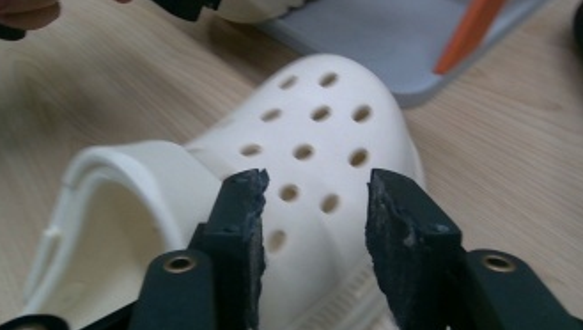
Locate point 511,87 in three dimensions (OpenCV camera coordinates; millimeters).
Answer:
(136, -47, 242)

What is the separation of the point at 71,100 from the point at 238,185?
28.1 cm

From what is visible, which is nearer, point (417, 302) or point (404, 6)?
point (417, 302)

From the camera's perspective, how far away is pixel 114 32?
36.0cm

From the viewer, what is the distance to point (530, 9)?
0.271m

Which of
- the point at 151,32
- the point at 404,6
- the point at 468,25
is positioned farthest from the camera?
the point at 151,32

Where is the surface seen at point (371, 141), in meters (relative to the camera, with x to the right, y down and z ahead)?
(0.032, -0.009, 0.155)

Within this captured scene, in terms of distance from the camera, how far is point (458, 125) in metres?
0.231

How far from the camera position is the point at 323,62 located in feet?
0.598

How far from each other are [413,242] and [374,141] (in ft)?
0.280

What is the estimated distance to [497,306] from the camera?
59 mm

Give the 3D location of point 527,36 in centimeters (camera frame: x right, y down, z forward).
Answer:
(16.0, -8.7, 26.6)

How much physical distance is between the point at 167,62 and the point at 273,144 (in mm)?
201

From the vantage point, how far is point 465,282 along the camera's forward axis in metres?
0.069

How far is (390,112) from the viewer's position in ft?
0.537

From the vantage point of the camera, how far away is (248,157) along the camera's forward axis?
0.506ft

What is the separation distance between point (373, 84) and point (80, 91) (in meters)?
0.255

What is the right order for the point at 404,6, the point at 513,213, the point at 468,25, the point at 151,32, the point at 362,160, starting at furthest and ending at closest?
the point at 151,32, the point at 404,6, the point at 468,25, the point at 513,213, the point at 362,160

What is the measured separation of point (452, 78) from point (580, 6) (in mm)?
88

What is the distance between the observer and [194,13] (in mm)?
184

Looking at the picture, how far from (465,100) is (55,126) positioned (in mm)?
295

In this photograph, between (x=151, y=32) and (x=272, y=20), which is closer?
(x=272, y=20)

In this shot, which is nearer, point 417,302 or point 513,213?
point 417,302
